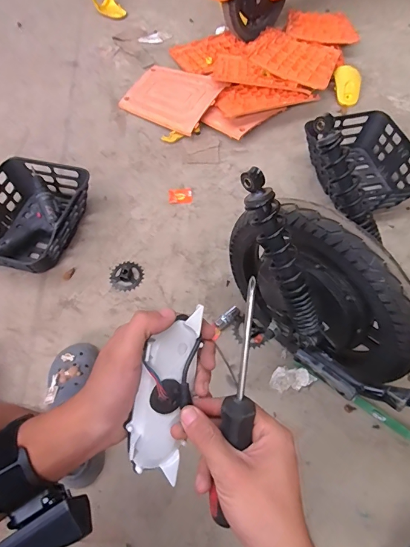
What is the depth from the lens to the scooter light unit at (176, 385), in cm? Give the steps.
Opposite edges: (203, 305), (169, 484)
True span parallel to the image plane: about 15.9 cm
Span in pixels = sqrt((203 - 169)^2 + (484 - 305)^2) = 182 px
Focal length: about 360 px
Depth = focal length * true span / span in pixels = 360 * 15.9 / 182 = 31.5 cm
